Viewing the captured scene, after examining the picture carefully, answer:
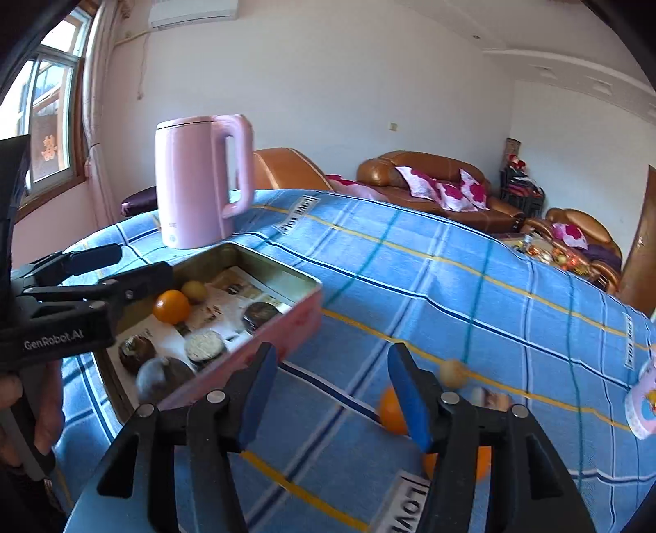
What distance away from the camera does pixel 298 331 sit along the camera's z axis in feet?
0.687

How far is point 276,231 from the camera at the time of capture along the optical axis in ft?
1.301

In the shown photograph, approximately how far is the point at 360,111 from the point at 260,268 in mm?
2489

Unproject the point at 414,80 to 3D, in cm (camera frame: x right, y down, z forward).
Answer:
(93.9, -226.2, 203.0)

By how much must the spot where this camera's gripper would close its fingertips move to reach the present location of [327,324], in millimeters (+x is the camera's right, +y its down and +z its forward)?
(-4, 5, 117)

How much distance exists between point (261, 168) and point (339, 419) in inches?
49.27

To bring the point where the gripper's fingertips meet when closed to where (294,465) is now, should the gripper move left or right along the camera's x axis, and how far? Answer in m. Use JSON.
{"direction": "left", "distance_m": 0.024}

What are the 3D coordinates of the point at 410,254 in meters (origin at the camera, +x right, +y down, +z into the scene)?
(0.111, -0.039, 0.339)

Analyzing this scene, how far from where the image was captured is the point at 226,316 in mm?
243

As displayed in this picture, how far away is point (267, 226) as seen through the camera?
41.1 cm

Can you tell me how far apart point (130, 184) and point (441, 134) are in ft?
11.207

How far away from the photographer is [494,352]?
216 millimetres

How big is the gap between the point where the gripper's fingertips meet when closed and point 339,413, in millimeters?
68

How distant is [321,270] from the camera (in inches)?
13.01

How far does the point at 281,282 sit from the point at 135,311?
16.8 cm

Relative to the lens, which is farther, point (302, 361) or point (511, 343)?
point (511, 343)

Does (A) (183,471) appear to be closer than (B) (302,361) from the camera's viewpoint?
Yes

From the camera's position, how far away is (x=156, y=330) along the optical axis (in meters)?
0.210

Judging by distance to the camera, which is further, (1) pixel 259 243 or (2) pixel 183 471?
(1) pixel 259 243

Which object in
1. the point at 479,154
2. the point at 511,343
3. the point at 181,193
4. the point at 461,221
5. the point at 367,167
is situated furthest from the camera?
the point at 479,154

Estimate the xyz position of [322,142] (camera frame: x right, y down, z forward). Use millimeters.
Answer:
(-80, -1329, 2131)

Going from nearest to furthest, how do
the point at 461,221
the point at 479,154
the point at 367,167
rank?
the point at 461,221
the point at 367,167
the point at 479,154

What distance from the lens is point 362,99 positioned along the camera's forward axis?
6.573ft

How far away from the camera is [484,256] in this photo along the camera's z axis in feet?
1.017

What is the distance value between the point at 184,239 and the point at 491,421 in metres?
0.429

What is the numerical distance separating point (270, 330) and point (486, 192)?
11.520ft

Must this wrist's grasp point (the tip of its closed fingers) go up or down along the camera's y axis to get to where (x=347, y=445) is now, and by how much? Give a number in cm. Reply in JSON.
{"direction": "down", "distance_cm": 7.3}
